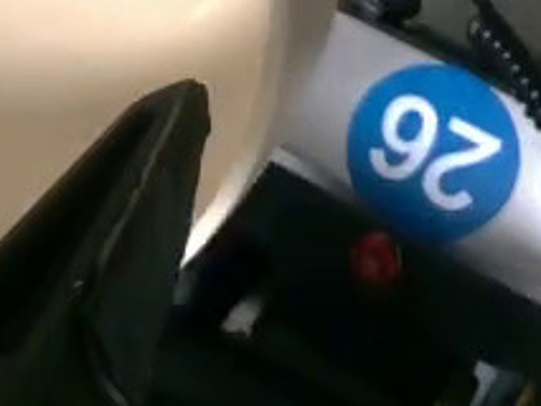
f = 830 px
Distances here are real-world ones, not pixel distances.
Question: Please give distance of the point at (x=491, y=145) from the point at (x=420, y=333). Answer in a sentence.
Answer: It comes to 12.8 centimeters.

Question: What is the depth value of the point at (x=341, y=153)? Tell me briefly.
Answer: Roughly 47.4 centimeters.

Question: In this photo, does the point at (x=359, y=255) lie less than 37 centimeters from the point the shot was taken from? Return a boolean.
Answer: false

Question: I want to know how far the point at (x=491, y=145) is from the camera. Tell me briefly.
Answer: Maybe 43.4 centimeters.

